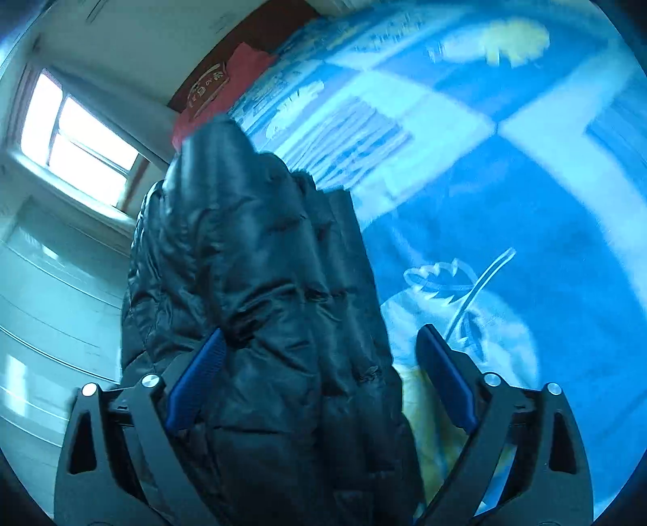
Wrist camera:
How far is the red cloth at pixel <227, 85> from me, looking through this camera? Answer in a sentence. From the viewpoint of this photo, the red cloth at pixel <227, 85> is 40.3 in away.
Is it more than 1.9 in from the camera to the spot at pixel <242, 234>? Yep
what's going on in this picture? a gripper is over a bed with a blue and white patterned cover, with a dark puffy jacket between its jaws and a bright window off to the side.
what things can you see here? black puffy jacket, blue patterned bedspread, red cloth, window, gripper jaws
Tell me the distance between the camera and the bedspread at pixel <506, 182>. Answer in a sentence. In this image, the depth of the bedspread at pixel <506, 182> is roughly 4.0 in.
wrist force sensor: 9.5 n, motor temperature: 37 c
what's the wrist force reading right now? 9.5 n
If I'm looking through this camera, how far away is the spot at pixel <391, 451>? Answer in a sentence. Seen from the camera, the spot at pixel <391, 451> lies at a depth of 3.3 in.
